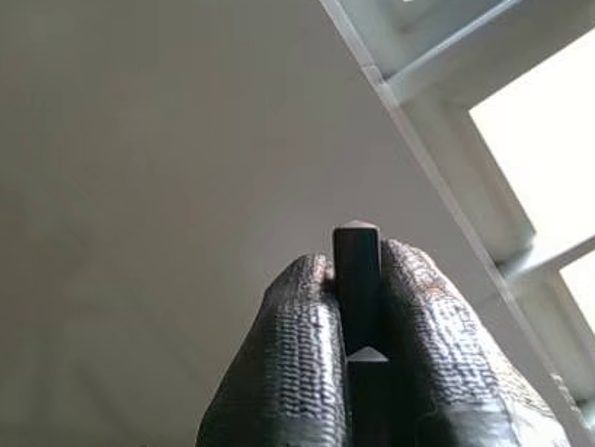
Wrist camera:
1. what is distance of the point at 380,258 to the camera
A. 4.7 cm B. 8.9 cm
B.
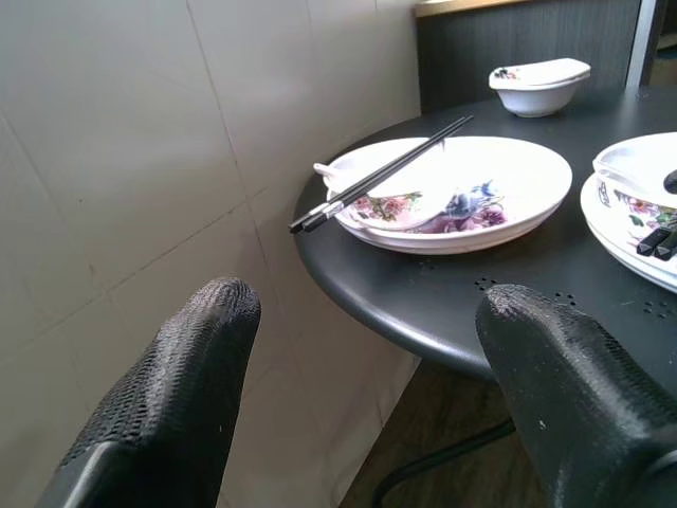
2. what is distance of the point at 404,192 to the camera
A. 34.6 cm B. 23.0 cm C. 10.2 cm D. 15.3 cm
A.
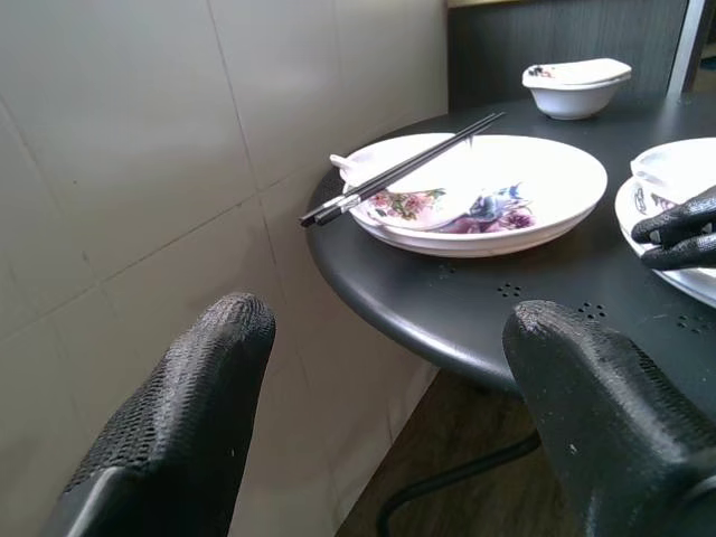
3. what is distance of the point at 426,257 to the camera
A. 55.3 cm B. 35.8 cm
B.
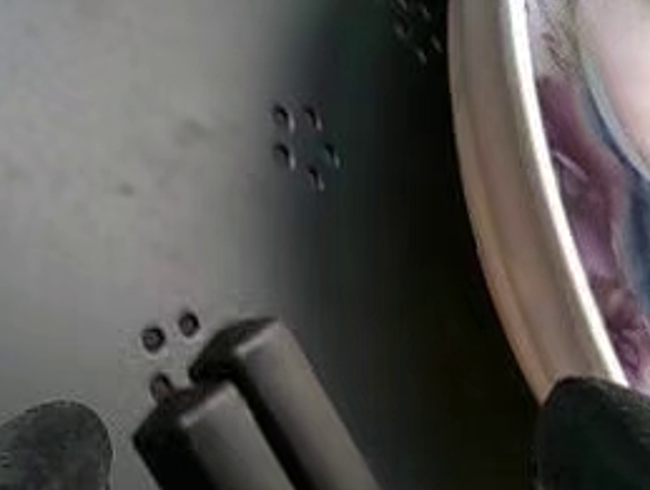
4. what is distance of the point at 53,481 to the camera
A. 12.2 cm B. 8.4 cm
B.
